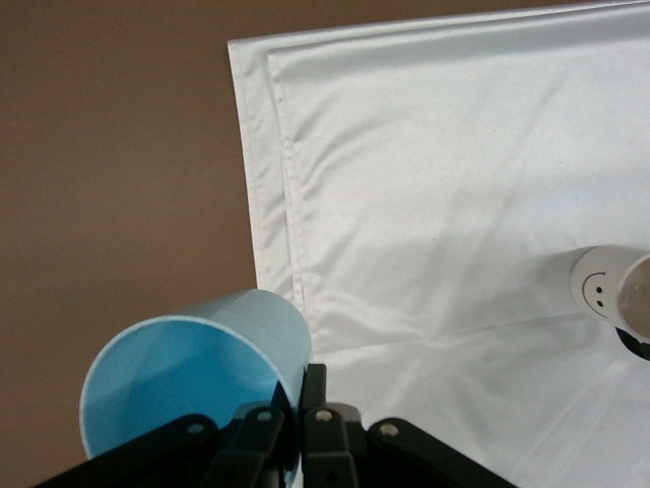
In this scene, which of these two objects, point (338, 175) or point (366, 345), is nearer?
point (338, 175)

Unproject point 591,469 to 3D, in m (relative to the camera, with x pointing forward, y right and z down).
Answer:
(0.513, 0.346, 0.290)

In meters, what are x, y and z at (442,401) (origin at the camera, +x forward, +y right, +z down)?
(0.497, 0.145, 0.193)

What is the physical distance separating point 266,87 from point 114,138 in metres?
0.18

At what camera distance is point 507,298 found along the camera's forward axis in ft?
1.57

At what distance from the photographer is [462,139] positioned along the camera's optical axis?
0.45 meters

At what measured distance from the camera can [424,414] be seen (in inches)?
19.67

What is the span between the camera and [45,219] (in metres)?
0.46

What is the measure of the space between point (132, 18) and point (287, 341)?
44.7 centimetres

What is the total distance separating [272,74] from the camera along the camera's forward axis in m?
0.44

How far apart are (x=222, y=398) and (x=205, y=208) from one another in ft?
0.99

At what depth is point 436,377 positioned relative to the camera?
1.615 ft

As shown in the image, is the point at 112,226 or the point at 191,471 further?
the point at 112,226

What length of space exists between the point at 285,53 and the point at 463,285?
1.105 feet

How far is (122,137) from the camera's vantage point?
449 mm

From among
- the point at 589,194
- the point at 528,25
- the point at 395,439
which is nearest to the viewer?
the point at 395,439

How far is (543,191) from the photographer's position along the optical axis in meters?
0.46
